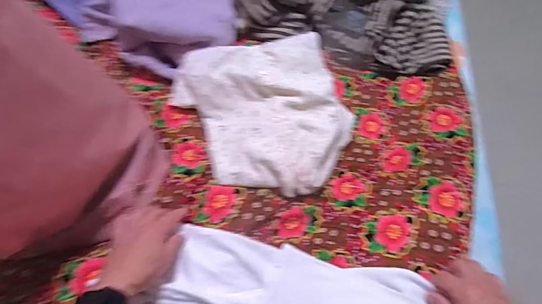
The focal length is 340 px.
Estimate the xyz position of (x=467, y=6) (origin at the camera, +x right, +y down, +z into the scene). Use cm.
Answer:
(108.1, -80.4, 167.4)

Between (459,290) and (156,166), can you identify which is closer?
(459,290)

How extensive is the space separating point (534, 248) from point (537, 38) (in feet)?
3.380

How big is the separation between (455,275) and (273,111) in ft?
1.233

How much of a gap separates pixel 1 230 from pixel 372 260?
0.493 m

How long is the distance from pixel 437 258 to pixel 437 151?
182mm

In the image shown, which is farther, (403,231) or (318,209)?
(318,209)

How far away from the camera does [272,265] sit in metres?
0.511

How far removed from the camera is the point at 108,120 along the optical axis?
0.515m

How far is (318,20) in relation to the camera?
695 mm

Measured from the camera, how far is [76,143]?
0.467m

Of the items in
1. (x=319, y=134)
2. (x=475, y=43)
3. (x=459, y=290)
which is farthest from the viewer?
(x=475, y=43)

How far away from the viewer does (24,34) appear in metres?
0.387

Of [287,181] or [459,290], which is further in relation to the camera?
[287,181]

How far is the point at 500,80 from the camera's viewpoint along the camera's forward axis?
168.1cm

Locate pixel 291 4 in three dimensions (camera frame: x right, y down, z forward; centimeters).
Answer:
(4.6, -30.9, 68.6)

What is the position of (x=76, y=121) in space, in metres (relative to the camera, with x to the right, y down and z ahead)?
(-0.239, -0.040, 0.459)

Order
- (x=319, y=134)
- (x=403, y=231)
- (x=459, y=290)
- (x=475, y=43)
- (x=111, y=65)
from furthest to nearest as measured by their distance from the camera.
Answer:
(x=475, y=43), (x=111, y=65), (x=319, y=134), (x=403, y=231), (x=459, y=290)

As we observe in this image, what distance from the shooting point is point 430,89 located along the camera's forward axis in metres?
0.611

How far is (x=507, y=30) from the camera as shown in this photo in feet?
5.201

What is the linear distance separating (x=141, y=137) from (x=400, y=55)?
507 mm

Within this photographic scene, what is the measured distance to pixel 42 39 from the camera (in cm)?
40.7

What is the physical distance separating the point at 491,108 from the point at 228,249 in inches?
70.96
